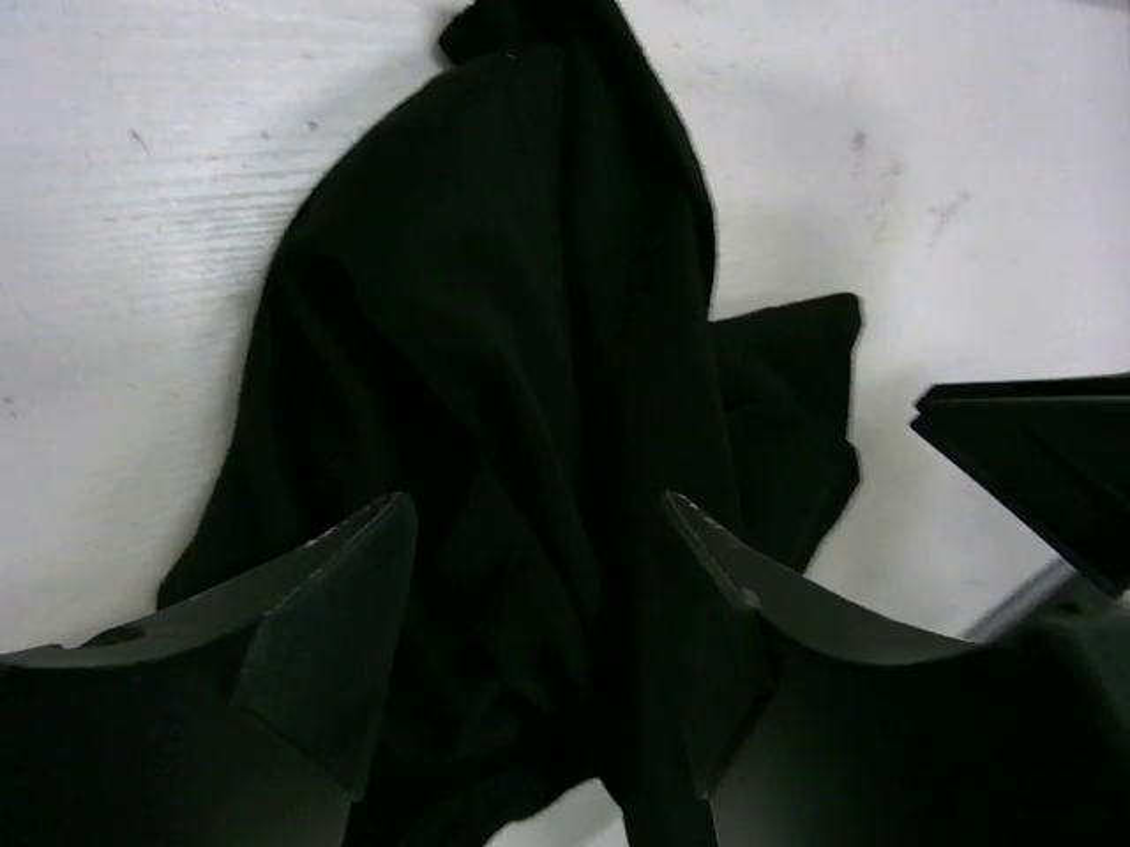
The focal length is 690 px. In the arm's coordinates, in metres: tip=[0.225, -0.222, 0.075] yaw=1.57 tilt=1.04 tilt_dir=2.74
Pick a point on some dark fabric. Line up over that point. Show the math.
Dark fabric: at (484, 343)
Spot straight below the gripper: (468, 503)
Error right in the picture: about 0.000 m
Error up in the picture: about 0.040 m
Picture right, in the arm's axes = (cos(yaw), sin(yaw)) = (cos(1.57), sin(1.57)) = (0.001, 1.000)
Picture up, in the arm's axes = (-sin(yaw), cos(yaw)) = (-1.000, 0.001)
Move = error right * picture right + error up * picture up = 0.000 * (0.001, 1.000) + 0.040 * (-1.000, 0.001) = (-0.040, 0.000) m
Goal = tip + move = (0.225, -0.222) + (-0.040, 0.000) = (0.185, -0.222) m
Length of the move = sqrt((-0.040)^2 + 0.000^2) = 0.040 m
Already lined up (within 0.02 m)? 0.040 >= 0.02, so no
